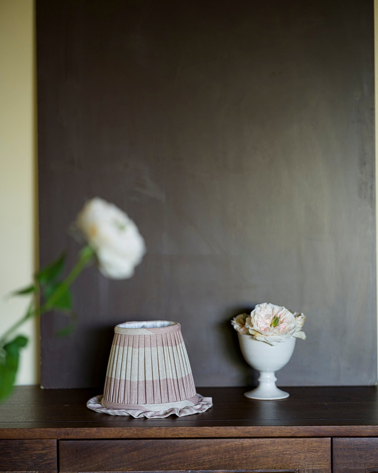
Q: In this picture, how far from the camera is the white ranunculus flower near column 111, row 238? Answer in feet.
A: 2.2 feet
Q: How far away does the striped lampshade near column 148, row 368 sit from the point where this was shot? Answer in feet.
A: 3.8 feet
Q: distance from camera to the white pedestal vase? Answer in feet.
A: 4.1 feet
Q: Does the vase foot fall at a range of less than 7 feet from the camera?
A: yes
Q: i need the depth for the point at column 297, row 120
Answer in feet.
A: 4.4 feet
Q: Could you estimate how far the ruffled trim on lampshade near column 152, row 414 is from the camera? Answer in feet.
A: 3.8 feet
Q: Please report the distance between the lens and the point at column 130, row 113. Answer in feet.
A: 4.4 feet
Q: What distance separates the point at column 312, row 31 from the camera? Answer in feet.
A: 4.4 feet
